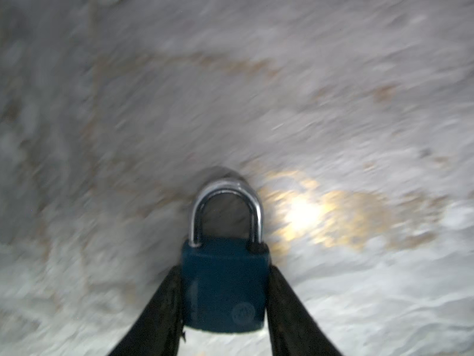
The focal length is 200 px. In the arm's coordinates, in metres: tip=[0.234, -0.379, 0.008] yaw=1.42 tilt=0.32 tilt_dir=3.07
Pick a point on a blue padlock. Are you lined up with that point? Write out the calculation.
Blue padlock: at (224, 289)
Going straight down, the gripper lands at: (223, 281)
Offset right in the picture ≈ 0.000 m
Offset up in the picture ≈ 0.005 m (measured parallel to the ground, though from here the point appears below the landing spot)
Picture right, in the arm's axes = (cos(yaw), sin(yaw)) = (cos(1.42), sin(1.42)) = (0.150, 0.989)
Picture up, in the arm's axes = (-sin(yaw), cos(yaw)) = (-0.989, 0.150)
Move = offset right × picture right + offset up × picture up = 0.000 × (0.150, 0.989) + 0.005 × (-0.989, 0.150) = (-0.005, 0.001) m
Goal = tip + move = (0.234, -0.379) + (-0.005, 0.001) = (0.229, -0.378) m
Length of the move = √((-0.005)² + 0.001²) = 0.005 m
Lined up (within 0.02 m)? 0.005 < 0.02, so yes
